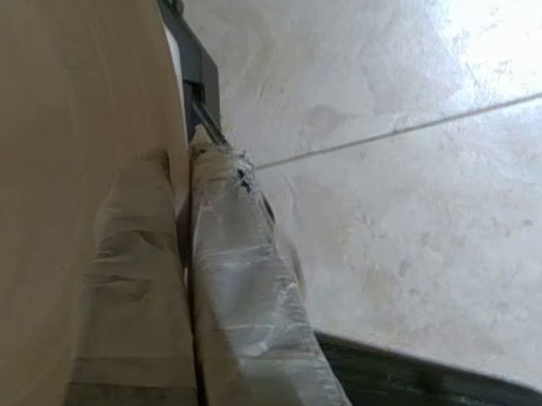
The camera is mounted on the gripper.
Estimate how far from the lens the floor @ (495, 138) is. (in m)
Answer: 0.646 m, roughly.
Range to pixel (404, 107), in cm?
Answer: I'd say 64.2 cm.
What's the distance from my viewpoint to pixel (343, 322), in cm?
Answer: Depth: 69.2 cm.
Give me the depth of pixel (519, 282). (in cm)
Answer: 67.4 cm, roughly.
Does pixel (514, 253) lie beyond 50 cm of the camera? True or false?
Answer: True.
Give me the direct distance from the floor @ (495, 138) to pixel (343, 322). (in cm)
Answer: Looks like 22.1 cm.
